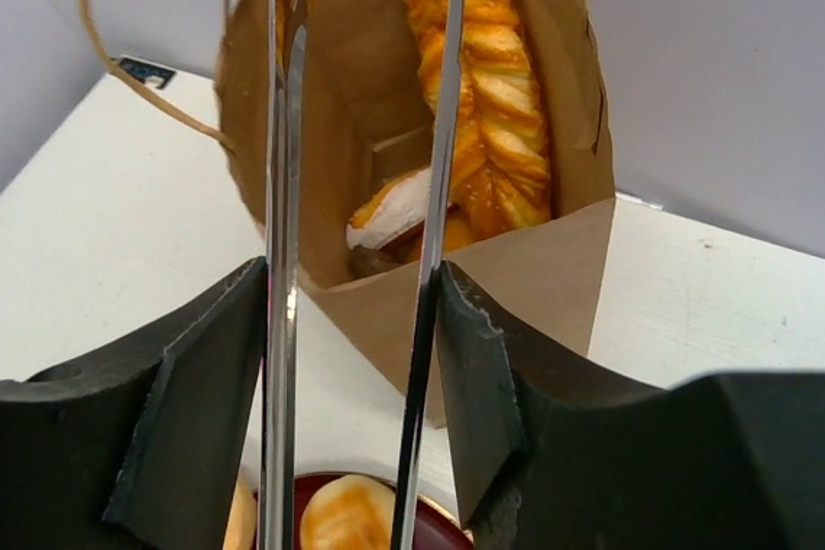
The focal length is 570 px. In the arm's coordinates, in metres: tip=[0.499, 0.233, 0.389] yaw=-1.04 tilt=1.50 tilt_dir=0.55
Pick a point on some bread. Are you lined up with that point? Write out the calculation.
Bread: pixel (348, 514)
Going straight down, the gripper lands at: (466, 491)
Gap right in the image: about -0.078 m
Gap up in the image: about -0.023 m
Image right, in the arm's axes = (cos(yaw), sin(yaw)) = (cos(-1.04), sin(-1.04)) = (0.506, -0.862)
Image up, in the arm's axes = (-sin(yaw), cos(yaw)) = (0.862, 0.506)
Move = gap right * image right + gap up * image up = -0.078 * (0.506, -0.862) + (-0.023) * (0.862, 0.506) = (-0.059, 0.056) m
New position = tip + move = (0.499, 0.233) + (-0.059, 0.056) = (0.440, 0.289) m
Length of the move = sqrt((-0.059)^2 + 0.056^2) = 0.081 m
Lined up (within 0.02 m)? 0.081 >= 0.02, so no
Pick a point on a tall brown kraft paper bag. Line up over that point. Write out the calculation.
Tall brown kraft paper bag: pixel (366, 115)
Going straight down, the gripper lands at: (466, 491)
Gap right in the image: about -0.054 m
Gap up in the image: about 0.285 m
Image right, in the arm's axes = (cos(yaw), sin(yaw)) = (cos(-1.04), sin(-1.04)) = (0.506, -0.862)
Image up, in the arm's axes = (-sin(yaw), cos(yaw)) = (0.862, 0.506)
Move = gap right * image right + gap up * image up = -0.054 * (0.506, -0.862) + 0.285 * (0.862, 0.506) = (0.218, 0.191) m
New position = tip + move = (0.499, 0.233) + (0.218, 0.191) = (0.717, 0.424) m
Length of the move = sqrt(0.218^2 + 0.191^2) = 0.290 m
Lined up already (within 0.02 m)? 0.290 >= 0.02, so no
